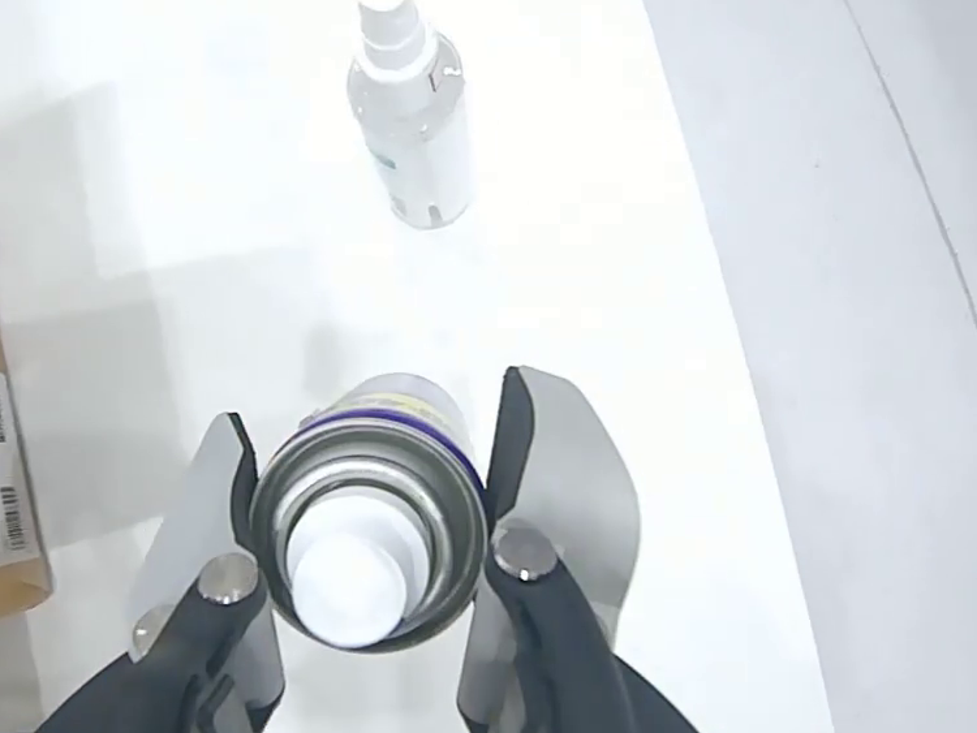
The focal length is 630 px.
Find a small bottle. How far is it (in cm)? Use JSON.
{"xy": [405, 82], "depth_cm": 18.7}
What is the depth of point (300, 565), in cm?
8.8
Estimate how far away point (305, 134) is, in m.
0.31
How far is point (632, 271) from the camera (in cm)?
28.0
